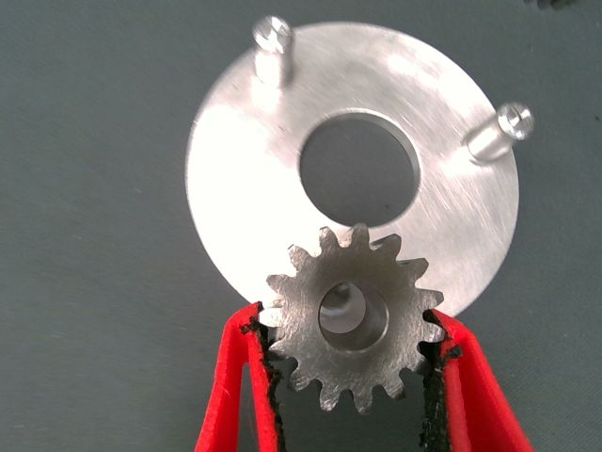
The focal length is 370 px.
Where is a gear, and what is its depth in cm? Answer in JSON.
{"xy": [362, 358], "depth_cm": 7.7}
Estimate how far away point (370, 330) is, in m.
0.08
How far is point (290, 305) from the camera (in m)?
0.08
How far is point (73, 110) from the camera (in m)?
0.14
